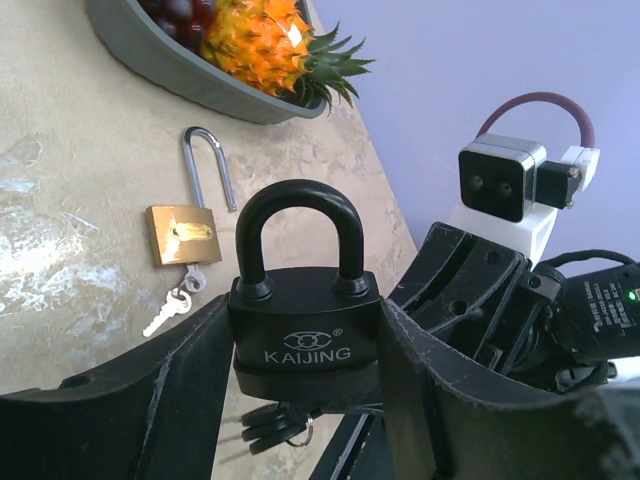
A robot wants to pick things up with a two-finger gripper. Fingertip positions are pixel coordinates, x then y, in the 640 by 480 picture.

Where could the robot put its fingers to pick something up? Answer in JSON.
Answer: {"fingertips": [[149, 276], [203, 200]]}

